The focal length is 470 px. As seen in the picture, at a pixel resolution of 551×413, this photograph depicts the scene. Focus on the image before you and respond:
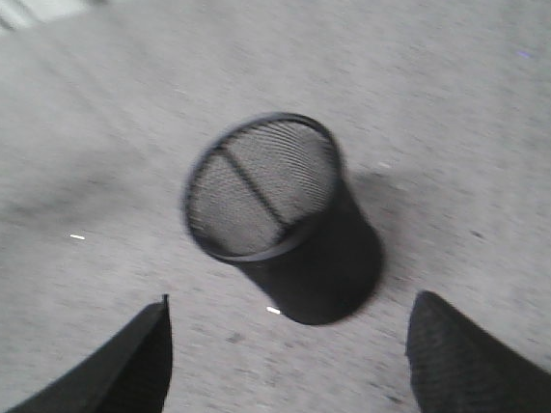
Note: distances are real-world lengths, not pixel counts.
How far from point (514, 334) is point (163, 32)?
0.501m

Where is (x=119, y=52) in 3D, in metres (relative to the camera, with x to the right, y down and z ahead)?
(-0.192, -0.189, 0.591)

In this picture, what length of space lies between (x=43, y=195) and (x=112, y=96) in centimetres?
13.5

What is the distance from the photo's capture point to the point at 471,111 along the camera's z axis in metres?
0.327

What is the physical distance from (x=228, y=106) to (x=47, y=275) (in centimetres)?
21.6

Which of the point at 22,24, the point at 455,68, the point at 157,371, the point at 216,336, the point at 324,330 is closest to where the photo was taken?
the point at 157,371

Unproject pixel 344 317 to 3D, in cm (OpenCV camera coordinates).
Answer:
(4.1, 6.7, 28.2)

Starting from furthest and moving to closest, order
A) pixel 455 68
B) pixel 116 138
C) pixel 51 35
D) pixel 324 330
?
pixel 51 35 > pixel 116 138 > pixel 455 68 > pixel 324 330

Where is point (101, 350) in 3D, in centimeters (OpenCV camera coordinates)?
(-3.3, 2.7, 9.1)

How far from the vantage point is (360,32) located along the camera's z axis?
1.387 ft

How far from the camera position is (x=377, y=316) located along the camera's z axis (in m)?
0.274

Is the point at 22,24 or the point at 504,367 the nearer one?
the point at 504,367

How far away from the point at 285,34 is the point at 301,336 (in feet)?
1.012

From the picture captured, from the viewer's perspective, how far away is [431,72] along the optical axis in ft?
1.189

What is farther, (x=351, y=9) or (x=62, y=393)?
(x=351, y=9)

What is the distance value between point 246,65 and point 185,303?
9.72 inches

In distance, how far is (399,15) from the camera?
0.414 meters

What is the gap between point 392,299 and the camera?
276 millimetres

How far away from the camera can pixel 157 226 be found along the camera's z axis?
39.3cm

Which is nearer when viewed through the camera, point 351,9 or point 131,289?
point 131,289

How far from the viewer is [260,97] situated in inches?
16.97

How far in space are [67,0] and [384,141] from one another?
579 mm

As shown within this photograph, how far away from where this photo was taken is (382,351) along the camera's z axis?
263mm
